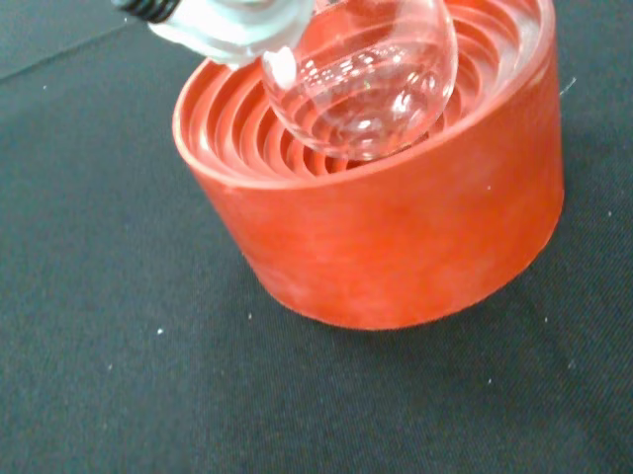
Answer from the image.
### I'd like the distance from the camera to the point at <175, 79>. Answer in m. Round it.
about 0.29 metres

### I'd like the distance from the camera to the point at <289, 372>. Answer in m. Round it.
about 0.15 metres

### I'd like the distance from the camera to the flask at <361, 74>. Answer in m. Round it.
about 0.14 metres

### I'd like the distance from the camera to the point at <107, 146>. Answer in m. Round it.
about 0.27 metres

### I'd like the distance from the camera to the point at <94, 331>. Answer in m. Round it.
about 0.19 metres

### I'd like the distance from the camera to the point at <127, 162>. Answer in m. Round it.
about 0.25 metres

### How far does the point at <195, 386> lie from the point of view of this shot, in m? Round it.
about 0.16 metres

